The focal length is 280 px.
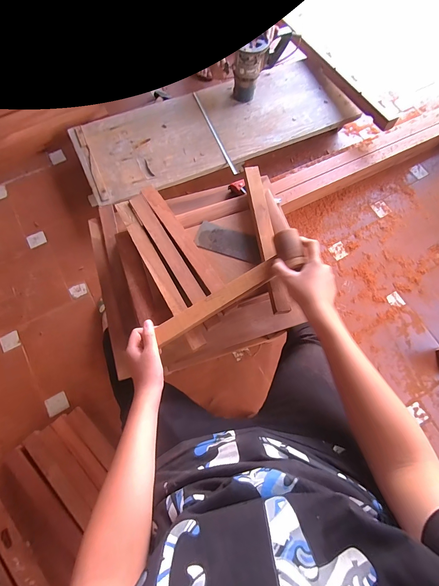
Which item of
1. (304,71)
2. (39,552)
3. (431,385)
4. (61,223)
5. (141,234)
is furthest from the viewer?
(304,71)

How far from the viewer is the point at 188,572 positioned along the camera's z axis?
0.23 m

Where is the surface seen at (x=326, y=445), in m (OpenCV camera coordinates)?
(0.149, 0.211, 0.393)

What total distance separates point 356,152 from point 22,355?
1.66m

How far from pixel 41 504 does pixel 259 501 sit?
39.64 inches

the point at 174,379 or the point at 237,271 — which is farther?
the point at 174,379

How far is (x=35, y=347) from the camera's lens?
1.11 m

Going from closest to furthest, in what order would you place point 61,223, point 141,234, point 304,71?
point 141,234, point 61,223, point 304,71

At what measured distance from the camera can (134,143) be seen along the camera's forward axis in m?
1.28

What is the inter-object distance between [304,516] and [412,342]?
1.12m

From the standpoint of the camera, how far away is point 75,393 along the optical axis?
1.07 m

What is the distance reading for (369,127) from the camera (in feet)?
4.83

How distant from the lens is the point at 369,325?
115.2cm

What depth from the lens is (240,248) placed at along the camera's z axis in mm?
623

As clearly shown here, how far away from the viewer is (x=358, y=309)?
1.17 meters

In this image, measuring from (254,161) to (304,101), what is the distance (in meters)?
0.36

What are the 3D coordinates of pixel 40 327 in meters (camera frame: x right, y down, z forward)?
(-0.714, 0.137, 1.131)

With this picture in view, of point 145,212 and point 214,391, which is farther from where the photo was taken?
point 214,391

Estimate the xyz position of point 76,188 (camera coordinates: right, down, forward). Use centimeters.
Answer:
(-67.4, -49.2, 134.2)

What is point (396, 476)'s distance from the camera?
0.34 metres

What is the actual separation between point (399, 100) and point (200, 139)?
1.20 metres

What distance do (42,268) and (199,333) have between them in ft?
3.24

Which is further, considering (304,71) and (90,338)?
(304,71)
